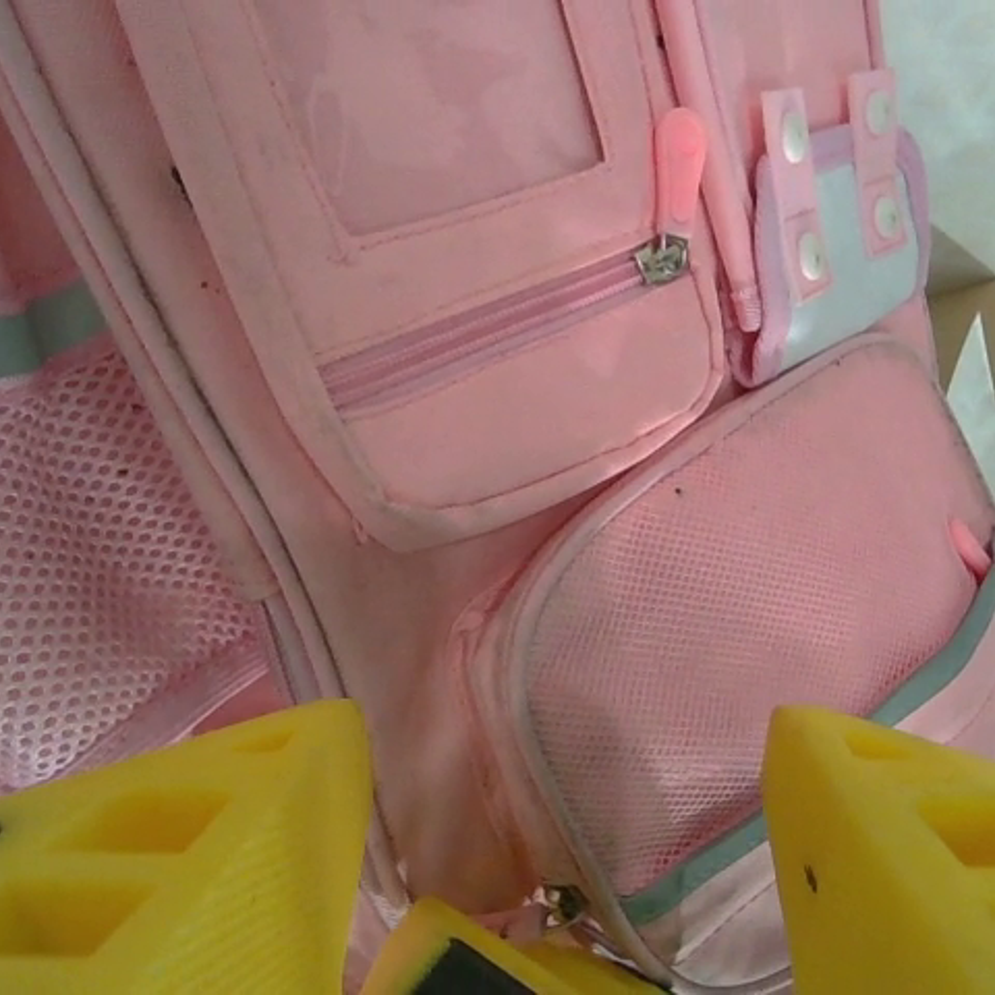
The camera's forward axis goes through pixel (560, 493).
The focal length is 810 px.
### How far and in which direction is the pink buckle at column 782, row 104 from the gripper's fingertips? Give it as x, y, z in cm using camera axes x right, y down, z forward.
[6.0, -13.7, 12.8]

